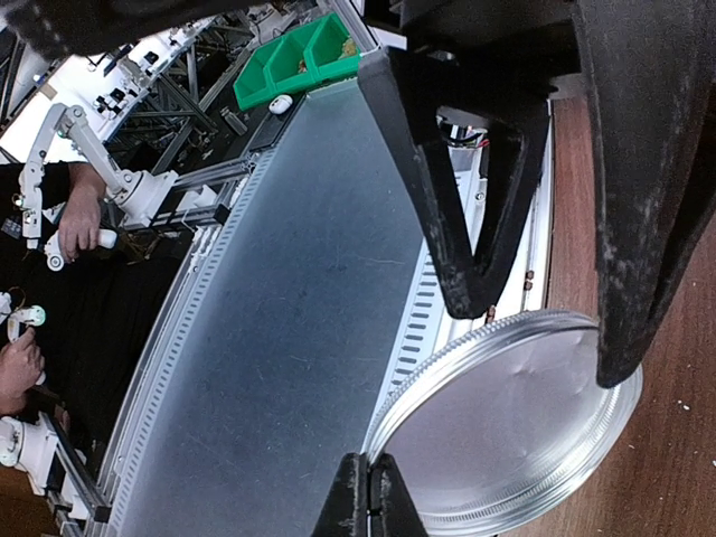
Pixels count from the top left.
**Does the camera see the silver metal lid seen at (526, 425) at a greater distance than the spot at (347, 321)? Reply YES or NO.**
NO

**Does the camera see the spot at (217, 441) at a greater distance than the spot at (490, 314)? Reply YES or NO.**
YES

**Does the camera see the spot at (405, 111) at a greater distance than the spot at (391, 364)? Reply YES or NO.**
NO

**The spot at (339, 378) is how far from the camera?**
Along the camera's viewing axis, the spot at (339, 378) is 35.5 cm out.

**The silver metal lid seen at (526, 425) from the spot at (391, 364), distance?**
As the crow flies, the silver metal lid seen at (526, 425) to the spot at (391, 364) is 23.9 cm.

